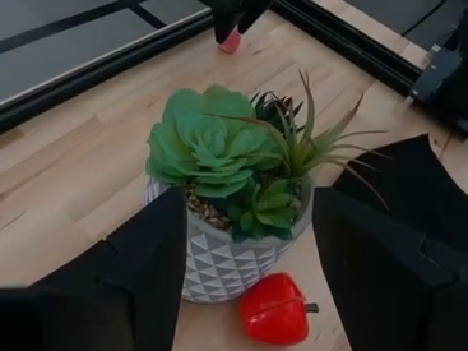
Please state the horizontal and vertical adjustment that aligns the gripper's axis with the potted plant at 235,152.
Right by 0.3 centimeters and down by 5.3 centimeters
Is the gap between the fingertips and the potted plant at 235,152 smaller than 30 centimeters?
Yes
